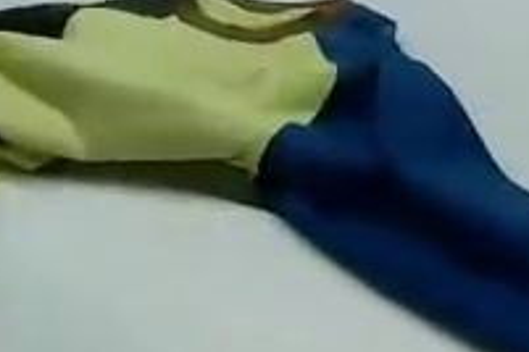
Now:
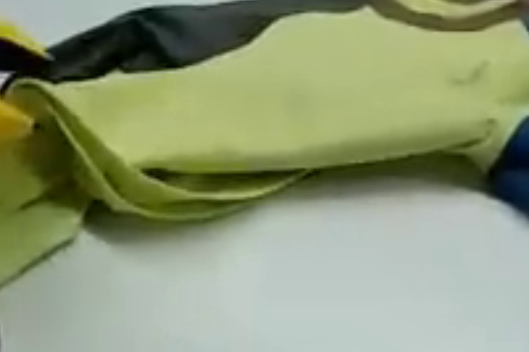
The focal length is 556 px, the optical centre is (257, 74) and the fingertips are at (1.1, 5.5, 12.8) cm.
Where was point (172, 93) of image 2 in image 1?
out of view
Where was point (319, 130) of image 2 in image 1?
[101, 133]
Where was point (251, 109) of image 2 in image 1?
[49, 112]
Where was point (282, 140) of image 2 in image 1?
[72, 143]
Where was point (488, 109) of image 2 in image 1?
[256, 116]
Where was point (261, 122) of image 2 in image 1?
[56, 125]
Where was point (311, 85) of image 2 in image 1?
[99, 89]
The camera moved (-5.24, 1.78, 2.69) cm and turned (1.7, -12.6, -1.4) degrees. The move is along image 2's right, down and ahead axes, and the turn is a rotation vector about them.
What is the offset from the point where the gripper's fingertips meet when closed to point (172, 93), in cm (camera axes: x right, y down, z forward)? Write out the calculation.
In image 1: out of view, so can't triangulate
Depth: about 33.7 cm
Right of the camera = (x - centre x) * depth / focal length = (172 - 257) * 33.7 / 556 = -5.2 cm
Down from the camera = (y - centre y) * depth / focal length = (93 - 74) * 33.7 / 556 = 1.2 cm
From the fingertips = (right, down, depth) - fingertips = (-5.2, 1.2, 33.7) - (1.1, 5.5, 12.8) = (-6.3, -4.3, 20.9) cm
Between the fingers? no
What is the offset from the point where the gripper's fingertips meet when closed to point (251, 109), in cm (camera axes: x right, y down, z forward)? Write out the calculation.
In image 1: (49, 112)
Lens distortion: too large to triangulate
Depth: about 31.1 cm
Right of the camera = (x - centre x) * depth / focal length = (251 - 257) * 31.1 / 556 = -0.3 cm
Down from the camera = (y - centre y) * depth / focal length = (109 - 74) * 31.1 / 556 = 2.0 cm
From the fingertips = (right, down, depth) - fingertips = (-0.3, 2.0, 31.1) - (1.1, 5.5, 12.8) = (-1.4, -3.5, 18.3) cm
Between the fingers? no
